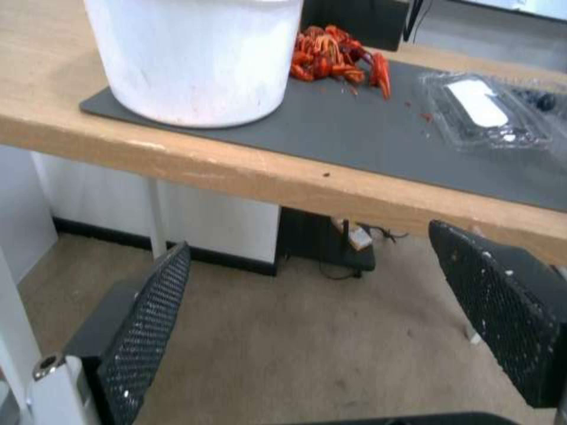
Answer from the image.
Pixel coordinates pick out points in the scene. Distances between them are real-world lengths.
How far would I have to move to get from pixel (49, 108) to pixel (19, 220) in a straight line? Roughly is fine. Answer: 1.04 m
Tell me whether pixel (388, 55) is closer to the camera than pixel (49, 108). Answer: no
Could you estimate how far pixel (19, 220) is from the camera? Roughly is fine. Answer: 0.99 m
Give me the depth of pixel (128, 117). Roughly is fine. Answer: 0.25 m
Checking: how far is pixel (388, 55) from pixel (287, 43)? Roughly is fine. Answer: 0.45 m
